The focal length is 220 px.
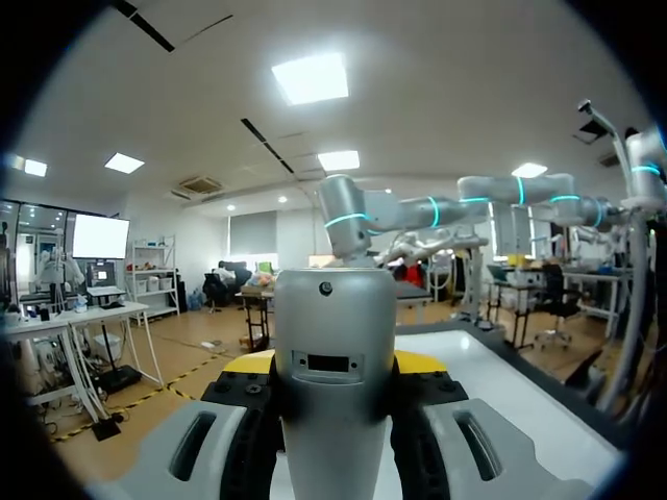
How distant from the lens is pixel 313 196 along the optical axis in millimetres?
4799

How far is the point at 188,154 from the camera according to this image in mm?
2341

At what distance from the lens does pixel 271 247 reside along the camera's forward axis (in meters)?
5.475

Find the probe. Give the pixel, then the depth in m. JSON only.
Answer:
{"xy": [331, 345], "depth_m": 0.072}

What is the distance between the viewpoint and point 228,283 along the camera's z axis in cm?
519.0

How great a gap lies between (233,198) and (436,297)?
4846mm

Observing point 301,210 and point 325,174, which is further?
point 301,210

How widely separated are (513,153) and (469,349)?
3694 mm

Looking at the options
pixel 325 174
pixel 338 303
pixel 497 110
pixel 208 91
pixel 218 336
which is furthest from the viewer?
pixel 325 174

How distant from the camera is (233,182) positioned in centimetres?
373.1

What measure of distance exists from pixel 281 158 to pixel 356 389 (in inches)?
138.14

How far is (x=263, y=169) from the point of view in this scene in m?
3.368

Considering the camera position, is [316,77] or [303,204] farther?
[303,204]

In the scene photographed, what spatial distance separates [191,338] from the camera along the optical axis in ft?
8.395

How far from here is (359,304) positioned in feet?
0.242

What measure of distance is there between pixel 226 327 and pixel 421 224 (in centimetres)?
360.7

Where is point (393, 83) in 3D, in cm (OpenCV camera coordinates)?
(51.7, -165.2, 156.2)

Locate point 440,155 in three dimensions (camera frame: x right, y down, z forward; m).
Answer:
(1.628, -1.645, 3.006)
